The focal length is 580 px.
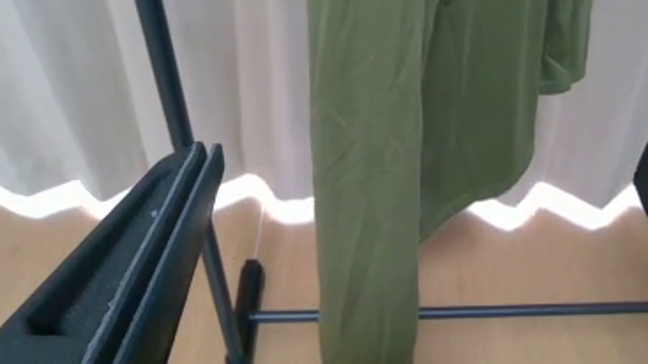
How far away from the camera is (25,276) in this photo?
39.07 inches

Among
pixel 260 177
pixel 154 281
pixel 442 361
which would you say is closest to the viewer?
pixel 154 281

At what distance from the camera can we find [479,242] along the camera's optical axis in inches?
38.75

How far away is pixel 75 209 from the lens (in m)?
1.104

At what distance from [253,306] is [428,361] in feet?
0.930

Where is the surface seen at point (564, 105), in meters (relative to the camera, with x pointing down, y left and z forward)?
(-0.129, -0.406, 0.924)

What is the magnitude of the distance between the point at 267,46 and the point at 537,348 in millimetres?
611

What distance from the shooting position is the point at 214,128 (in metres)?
1.001

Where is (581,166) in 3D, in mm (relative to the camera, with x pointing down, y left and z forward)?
(-27, -477, 1007)

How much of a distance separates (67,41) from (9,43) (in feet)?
0.291

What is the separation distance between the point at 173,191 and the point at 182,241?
1.7cm

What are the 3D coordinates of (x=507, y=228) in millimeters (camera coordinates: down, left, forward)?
(86, -335, 1005)

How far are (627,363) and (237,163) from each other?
2.368 feet

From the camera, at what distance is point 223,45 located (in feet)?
2.907

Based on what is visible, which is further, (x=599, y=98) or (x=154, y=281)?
(x=599, y=98)

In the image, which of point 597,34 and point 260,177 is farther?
point 260,177

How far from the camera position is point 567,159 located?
0.998 m

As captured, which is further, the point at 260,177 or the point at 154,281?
the point at 260,177

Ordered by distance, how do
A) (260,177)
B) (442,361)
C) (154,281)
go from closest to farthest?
(154,281) → (442,361) → (260,177)

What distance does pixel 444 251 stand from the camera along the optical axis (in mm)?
973

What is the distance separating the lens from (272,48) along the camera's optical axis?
2.894 ft

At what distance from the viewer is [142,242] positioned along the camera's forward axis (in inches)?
6.10

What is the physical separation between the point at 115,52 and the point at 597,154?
0.829m
